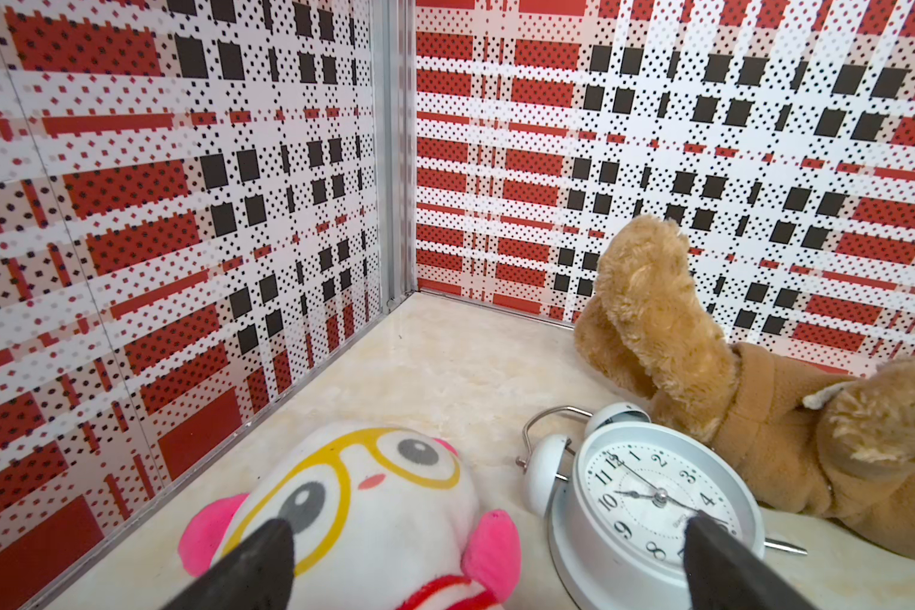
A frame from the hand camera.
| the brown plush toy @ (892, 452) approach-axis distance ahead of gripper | 0.08 m |
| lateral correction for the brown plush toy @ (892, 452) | right |
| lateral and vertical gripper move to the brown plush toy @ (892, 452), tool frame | right by 0.20 m, down by 0.06 m |
